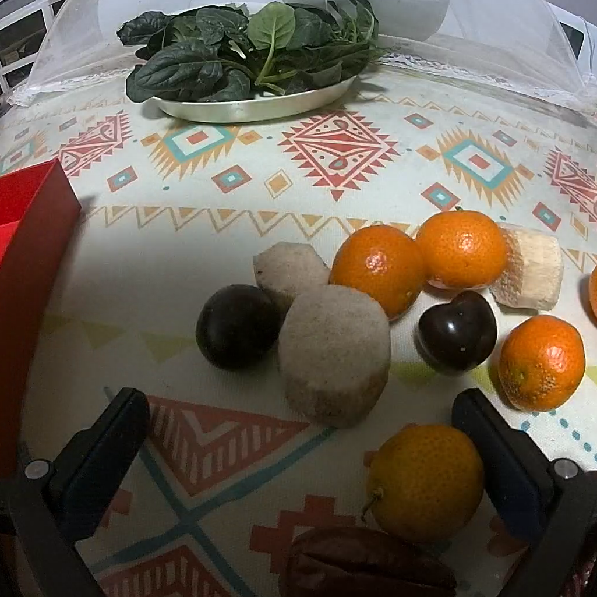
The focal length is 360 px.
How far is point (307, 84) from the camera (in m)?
0.207
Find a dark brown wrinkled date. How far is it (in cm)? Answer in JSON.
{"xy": [345, 576], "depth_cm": 6.6}
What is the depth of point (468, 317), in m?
0.107
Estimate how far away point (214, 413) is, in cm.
11.3
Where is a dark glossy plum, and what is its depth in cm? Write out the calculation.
Location: (238, 327)
Opposite edges: (205, 358), (268, 295)
Size in the image = sqrt((268 - 205)**2 + (358 - 295)**2) = 89 px
Real size ~ 2.8 cm
Depth = focal length * real size / size in the image = 360 * 2.8 / 89 = 11.3 cm
